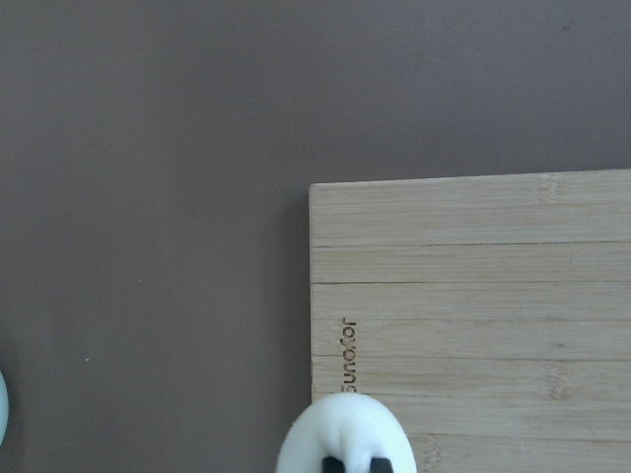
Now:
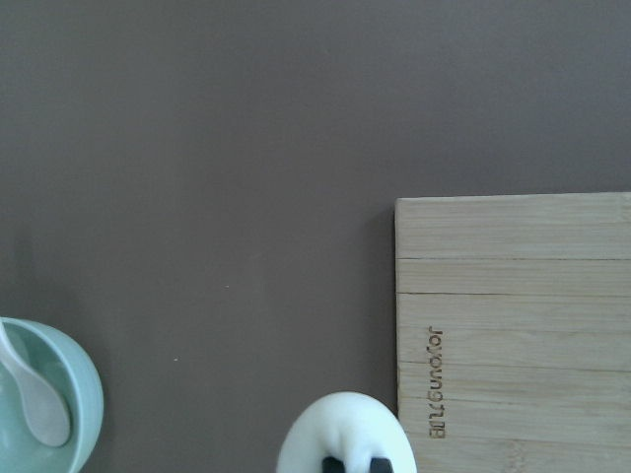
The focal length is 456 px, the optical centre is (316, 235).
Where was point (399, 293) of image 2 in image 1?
[313, 283]
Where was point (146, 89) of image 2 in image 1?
[53, 72]
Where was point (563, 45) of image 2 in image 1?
[480, 23]
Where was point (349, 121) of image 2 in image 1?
[264, 104]
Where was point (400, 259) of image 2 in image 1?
[313, 248]
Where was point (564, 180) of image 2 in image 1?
[482, 163]
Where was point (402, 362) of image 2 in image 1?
[315, 356]
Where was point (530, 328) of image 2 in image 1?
[445, 317]
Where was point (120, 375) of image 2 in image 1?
[29, 377]
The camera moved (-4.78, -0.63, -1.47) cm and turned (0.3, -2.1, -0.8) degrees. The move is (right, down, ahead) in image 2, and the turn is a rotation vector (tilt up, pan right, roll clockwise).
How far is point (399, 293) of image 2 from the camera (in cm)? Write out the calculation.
Match in image 1: (313, 283)
Lens distortion: small
Without the rotation = (313, 283) rotated by (-0.3, 2.1, 0.8) degrees = (329, 286)
Disparity in x = 329 - 399 = -70 px
Pixels from centre = 329 - 316 = 13 px
Depth = (focal length × move right - pixels from centre × move ahead) / disparity = (456 × (-4.78) - 13 × (-1.47)) / (-70) = (-2179.68 - (-19.11)) / (-70) = -2160.57 / (-70) = 30.9 cm
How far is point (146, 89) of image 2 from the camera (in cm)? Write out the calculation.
Match in image 1: (53, 72)
Lens distortion: small
Without the rotation = (53, 72) rotated by (-0.3, 2.1, 0.8) degrees = (77, 74)
Disparity in x = 77 - 146 = -69 px
Pixels from centre = 77 - 316 = -239 px
Depth = (focal length × move right - pixels from centre × move ahead) / disparity = (456 × (-4.78) - (-239) × (-1.47)) / (-69) = (-2179.68 - 351.33) / (-69) = -2531.01 / (-69) = 36.7 cm
